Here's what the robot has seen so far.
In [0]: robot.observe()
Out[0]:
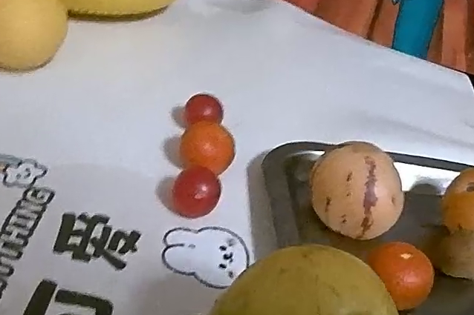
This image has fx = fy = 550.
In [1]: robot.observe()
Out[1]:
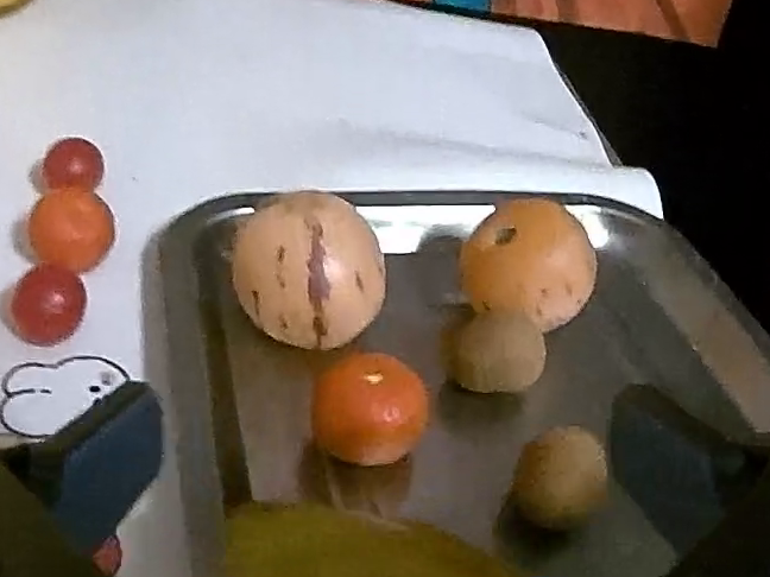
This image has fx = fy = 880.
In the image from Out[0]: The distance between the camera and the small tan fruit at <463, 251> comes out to 10.6in.
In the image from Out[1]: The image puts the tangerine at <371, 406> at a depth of 9.1in.
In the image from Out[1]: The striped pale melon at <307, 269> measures 1.9in across.
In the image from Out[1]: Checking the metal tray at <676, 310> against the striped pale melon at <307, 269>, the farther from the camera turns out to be the metal tray.
